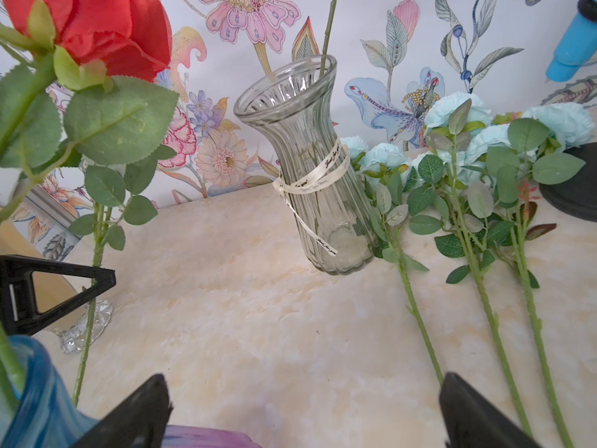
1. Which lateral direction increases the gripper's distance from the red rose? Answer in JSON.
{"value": "right"}
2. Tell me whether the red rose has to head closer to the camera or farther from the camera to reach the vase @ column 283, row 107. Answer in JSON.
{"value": "farther"}
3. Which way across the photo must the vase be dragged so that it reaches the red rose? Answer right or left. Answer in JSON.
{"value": "left"}
